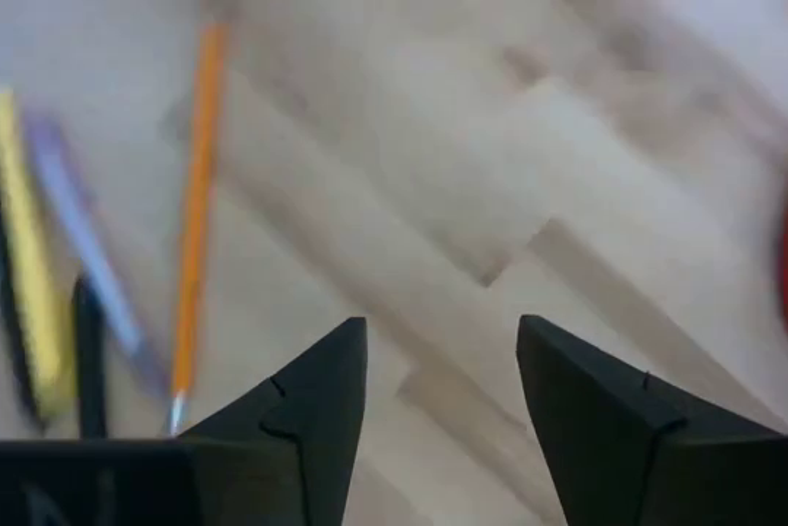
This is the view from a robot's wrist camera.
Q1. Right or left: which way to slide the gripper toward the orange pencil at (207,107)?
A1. Left.

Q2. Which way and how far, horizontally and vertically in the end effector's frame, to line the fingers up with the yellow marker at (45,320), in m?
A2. 0.166 meters left / 0.038 meters down.

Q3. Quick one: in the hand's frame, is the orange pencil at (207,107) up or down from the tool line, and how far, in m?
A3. 0.047 meters up.

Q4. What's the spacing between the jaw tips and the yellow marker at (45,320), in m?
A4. Approximately 0.190 meters.

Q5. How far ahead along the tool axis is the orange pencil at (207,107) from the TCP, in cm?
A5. Approximately 12.9 centimeters.

